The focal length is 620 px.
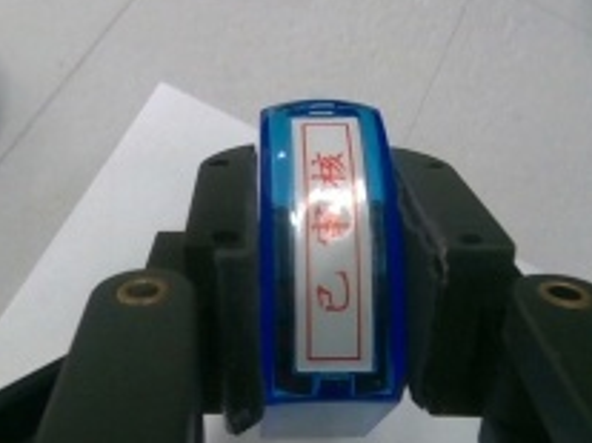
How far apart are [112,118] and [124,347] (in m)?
0.112

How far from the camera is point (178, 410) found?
0.059 meters

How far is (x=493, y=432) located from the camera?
8.2 cm

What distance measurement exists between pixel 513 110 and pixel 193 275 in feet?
0.496

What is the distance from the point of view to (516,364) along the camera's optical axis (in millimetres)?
76

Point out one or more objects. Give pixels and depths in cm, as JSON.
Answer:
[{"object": "blue stamp", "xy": [330, 275], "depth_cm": 8.1}, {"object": "white paper sheet", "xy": [141, 204], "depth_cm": 15.8}]

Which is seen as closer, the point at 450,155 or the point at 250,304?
the point at 250,304

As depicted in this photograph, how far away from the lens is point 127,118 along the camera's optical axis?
0.168 m

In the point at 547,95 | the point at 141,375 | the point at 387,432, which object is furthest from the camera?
the point at 547,95

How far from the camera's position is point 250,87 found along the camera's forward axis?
18.2cm

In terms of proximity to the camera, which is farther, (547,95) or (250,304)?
(547,95)

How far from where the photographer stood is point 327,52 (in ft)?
0.636

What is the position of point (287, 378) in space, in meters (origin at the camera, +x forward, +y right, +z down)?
(0.086, -0.001, 0.022)

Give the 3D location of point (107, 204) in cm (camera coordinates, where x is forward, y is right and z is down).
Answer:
(15.5, -4.8, -0.4)

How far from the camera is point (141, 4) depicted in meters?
0.186

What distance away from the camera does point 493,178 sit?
0.187 m

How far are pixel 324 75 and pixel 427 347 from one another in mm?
123

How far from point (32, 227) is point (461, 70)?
0.454 ft
